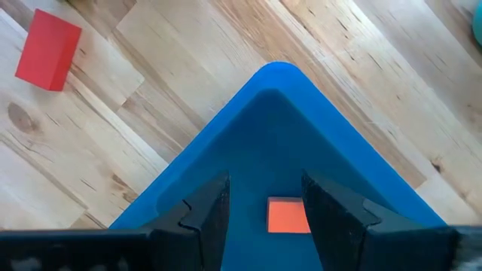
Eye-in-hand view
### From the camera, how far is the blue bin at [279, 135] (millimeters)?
around 235 mm

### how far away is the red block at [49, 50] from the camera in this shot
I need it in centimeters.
around 20.5 cm

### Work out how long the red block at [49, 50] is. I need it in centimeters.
around 6.1 cm

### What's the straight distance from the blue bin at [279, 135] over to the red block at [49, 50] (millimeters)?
around 213 mm

